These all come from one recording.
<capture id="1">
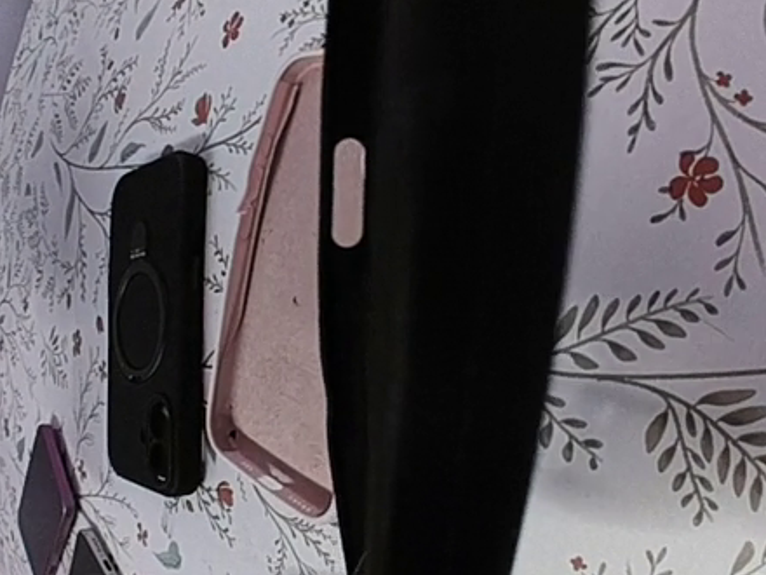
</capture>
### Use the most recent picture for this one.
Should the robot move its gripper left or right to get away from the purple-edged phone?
right

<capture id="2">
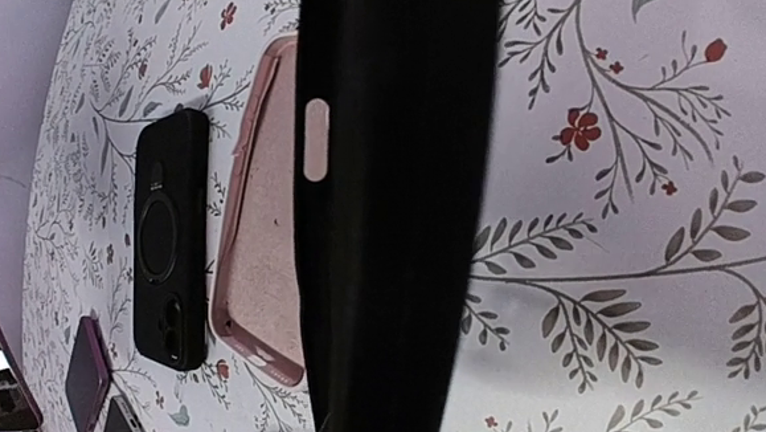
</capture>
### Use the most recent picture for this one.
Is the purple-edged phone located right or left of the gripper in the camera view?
left

